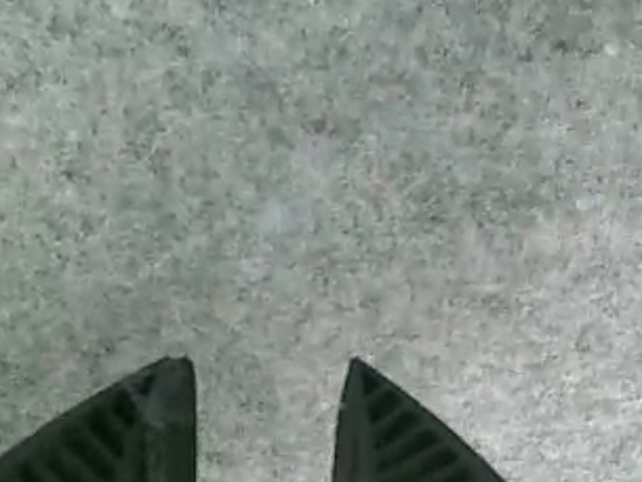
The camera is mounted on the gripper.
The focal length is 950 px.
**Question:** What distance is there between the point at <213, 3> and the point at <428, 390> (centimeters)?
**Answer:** 10.9 cm.

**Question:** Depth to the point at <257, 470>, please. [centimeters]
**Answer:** 24.4 cm.

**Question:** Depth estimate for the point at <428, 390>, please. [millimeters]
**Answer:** 242 mm.

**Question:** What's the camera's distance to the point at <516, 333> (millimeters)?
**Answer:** 239 mm.

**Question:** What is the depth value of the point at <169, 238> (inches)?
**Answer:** 8.6 in.

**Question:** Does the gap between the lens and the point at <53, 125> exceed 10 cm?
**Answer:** Yes.

